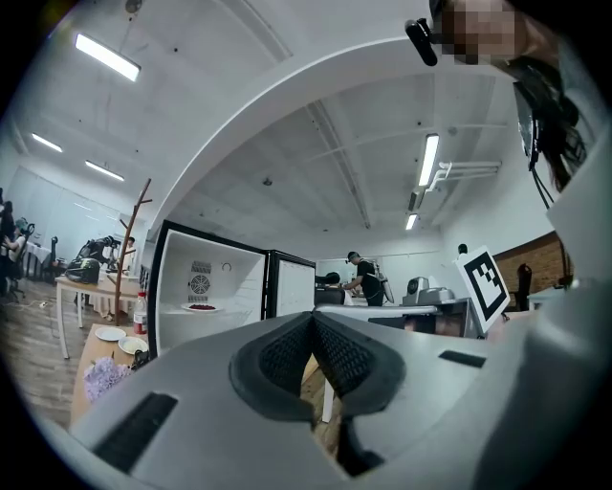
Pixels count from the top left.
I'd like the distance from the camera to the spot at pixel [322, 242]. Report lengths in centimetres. 596 centimeters
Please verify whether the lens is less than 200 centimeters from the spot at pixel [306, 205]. no
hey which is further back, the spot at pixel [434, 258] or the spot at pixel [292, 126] the spot at pixel [434, 258]
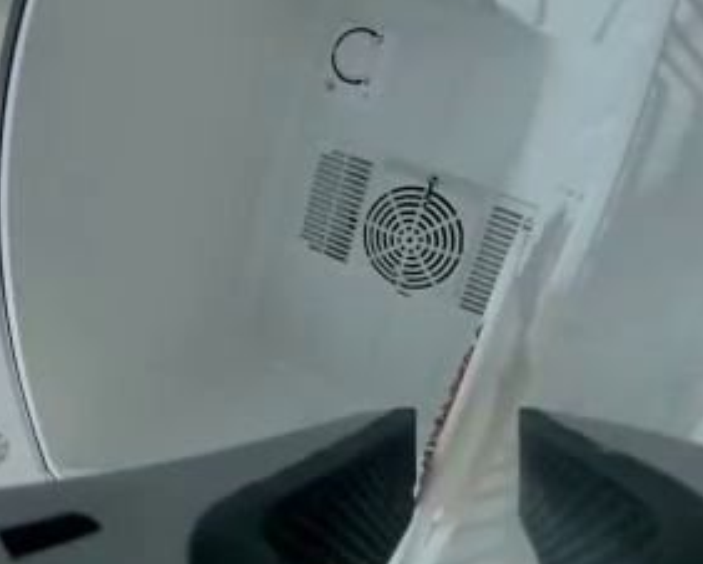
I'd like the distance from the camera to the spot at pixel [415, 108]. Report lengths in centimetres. 25 centimeters
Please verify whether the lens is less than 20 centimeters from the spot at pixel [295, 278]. no
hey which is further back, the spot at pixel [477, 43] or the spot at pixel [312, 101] the spot at pixel [312, 101]
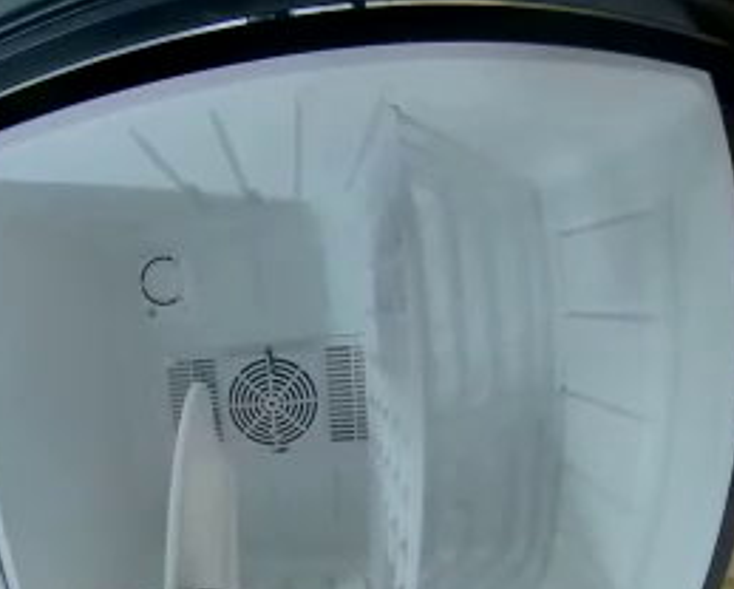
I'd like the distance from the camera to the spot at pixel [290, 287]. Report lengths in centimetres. 38 centimeters
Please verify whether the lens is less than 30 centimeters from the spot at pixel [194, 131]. yes
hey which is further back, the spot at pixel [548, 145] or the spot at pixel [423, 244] the spot at pixel [423, 244]
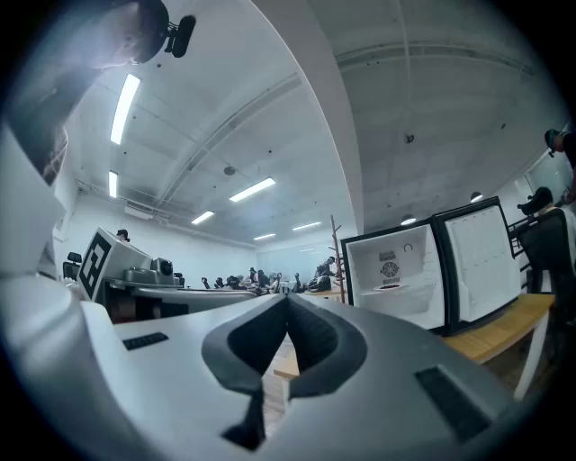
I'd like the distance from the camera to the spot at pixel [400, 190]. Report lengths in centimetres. 363 centimeters
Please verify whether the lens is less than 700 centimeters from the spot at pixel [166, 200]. yes
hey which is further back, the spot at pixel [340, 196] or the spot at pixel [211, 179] the spot at pixel [340, 196]
